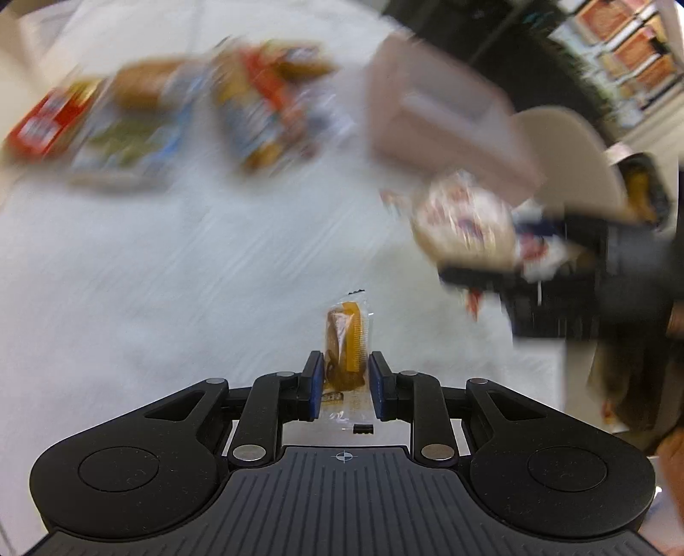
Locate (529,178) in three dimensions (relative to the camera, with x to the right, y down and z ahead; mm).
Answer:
(216, -121, 306)

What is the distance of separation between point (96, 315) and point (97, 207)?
75 mm

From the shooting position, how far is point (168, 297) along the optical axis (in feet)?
0.54

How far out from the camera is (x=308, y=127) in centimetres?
25.6

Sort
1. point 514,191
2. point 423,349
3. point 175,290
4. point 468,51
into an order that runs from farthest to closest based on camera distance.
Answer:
point 468,51
point 514,191
point 423,349
point 175,290

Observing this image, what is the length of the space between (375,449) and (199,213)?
183 millimetres

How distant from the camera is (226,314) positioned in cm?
17.4

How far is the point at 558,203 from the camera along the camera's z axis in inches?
24.20

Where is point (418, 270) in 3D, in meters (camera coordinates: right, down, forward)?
(0.059, -0.011, 0.242)

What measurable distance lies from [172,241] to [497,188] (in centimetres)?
33.2

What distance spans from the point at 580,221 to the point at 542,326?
0.11 metres

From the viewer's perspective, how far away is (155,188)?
18.4 centimetres

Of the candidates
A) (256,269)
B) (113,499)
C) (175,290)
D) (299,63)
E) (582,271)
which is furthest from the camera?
(299,63)

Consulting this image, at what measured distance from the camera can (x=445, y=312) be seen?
240 millimetres

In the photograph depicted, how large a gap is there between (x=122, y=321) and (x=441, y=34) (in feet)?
7.62

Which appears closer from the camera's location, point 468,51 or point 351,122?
point 351,122

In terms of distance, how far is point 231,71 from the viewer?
0.22 meters

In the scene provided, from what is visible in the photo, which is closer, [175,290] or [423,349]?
[175,290]

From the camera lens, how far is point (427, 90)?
1.244 feet

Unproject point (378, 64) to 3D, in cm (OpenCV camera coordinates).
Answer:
(4.5, -26.7, 31.9)

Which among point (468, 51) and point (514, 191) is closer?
point (514, 191)

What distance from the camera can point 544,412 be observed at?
67 millimetres

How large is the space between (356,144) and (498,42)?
86.77 inches
